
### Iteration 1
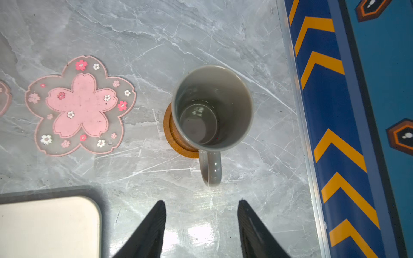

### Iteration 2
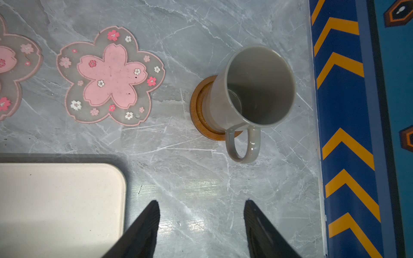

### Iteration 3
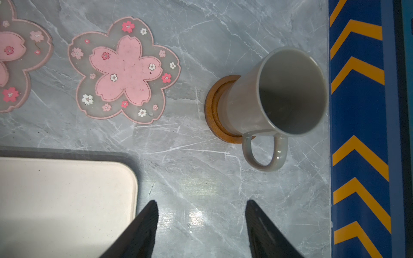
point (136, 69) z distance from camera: 0.221 m
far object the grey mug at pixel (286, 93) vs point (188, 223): point (188, 223)
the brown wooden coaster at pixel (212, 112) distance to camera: 0.235 m
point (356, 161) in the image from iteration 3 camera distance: 0.306 m
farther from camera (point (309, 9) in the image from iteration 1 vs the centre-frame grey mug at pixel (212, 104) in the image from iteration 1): point (309, 9) in the image from iteration 1
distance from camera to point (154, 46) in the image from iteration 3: 0.230 m
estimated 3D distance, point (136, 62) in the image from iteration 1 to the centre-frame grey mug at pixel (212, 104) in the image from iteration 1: 0.151 m
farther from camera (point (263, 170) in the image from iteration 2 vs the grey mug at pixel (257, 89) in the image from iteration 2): point (263, 170) in the image from iteration 2
